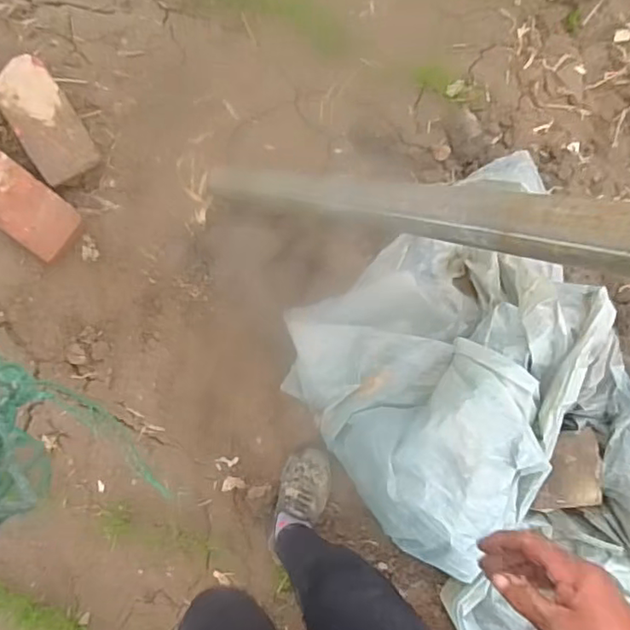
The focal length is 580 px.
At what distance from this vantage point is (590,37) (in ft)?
4.280

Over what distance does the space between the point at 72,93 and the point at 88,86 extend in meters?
0.036

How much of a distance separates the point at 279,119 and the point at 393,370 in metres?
0.565

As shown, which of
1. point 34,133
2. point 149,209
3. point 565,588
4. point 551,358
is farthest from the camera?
point 149,209

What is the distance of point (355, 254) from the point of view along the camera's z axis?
3.828ft

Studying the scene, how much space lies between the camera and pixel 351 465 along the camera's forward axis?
102.7cm

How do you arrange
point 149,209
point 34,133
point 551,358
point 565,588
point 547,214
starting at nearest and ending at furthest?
point 565,588 → point 547,214 → point 551,358 → point 34,133 → point 149,209

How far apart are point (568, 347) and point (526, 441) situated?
0.543ft

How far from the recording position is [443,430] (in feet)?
2.991

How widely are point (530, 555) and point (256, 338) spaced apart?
0.795 m

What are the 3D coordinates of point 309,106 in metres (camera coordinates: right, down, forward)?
(-0.014, -0.417, 1.254)

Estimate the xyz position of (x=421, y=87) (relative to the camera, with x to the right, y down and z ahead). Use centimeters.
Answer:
(21.6, -45.3, 125.7)

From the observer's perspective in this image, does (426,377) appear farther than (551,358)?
Yes

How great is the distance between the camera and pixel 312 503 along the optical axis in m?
1.065

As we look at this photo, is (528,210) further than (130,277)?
No

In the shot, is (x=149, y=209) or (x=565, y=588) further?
(x=149, y=209)

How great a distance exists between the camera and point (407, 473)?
3.010ft

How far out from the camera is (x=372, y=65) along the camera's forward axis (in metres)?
1.267

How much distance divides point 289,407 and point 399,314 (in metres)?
0.273

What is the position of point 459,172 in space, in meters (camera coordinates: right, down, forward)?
(0.290, -0.276, 1.229)

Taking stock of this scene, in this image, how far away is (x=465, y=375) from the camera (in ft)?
3.095

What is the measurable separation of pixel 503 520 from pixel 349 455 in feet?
0.907

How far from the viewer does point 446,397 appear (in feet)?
3.064
